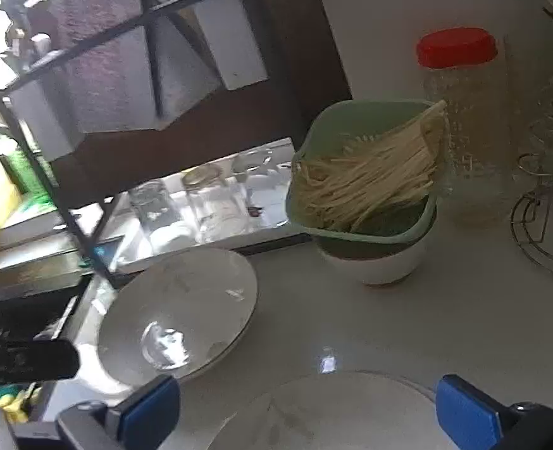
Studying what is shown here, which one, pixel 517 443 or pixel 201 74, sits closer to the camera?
pixel 517 443

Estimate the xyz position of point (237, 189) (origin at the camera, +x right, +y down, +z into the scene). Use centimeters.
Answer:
(-4.8, -4.4, 57.3)

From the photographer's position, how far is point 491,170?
43.7 centimetres

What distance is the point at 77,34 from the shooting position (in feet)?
1.318

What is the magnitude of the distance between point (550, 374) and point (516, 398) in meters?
0.035

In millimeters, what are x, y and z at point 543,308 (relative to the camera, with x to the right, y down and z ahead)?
(231, 69, 352)

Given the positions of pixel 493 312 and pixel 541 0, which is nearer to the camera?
pixel 493 312

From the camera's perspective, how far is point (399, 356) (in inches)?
14.47

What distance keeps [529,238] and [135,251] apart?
0.484 metres

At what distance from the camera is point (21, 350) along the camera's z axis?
176 millimetres

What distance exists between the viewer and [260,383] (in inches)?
15.44

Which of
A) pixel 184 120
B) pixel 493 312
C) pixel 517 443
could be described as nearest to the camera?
pixel 517 443

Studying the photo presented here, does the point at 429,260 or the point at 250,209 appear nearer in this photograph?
the point at 429,260

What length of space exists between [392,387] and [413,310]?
0.379ft

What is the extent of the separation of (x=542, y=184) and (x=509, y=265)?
108 millimetres

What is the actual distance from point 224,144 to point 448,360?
0.321 m

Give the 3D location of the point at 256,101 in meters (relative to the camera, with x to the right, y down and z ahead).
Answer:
(-0.021, -0.125, 0.462)

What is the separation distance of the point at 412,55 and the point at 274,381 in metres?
0.408

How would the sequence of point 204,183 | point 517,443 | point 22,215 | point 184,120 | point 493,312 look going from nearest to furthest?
1. point 517,443
2. point 493,312
3. point 184,120
4. point 204,183
5. point 22,215

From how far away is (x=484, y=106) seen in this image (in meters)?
0.429

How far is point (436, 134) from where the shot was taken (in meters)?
0.343

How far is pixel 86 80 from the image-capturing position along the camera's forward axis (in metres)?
0.431

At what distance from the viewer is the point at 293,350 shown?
411 millimetres
